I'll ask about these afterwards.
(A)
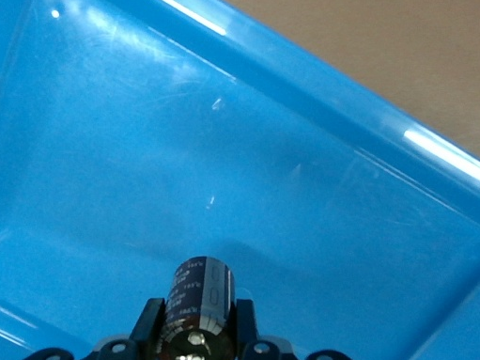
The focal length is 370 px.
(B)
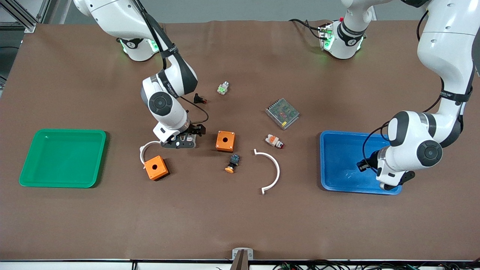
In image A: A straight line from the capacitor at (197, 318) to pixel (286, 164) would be 0.10 m long.
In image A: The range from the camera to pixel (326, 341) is 0.23 m.
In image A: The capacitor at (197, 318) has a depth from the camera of 0.13 m.
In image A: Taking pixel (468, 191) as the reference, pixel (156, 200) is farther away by 0.03 m.
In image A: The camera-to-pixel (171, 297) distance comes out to 0.15 m.
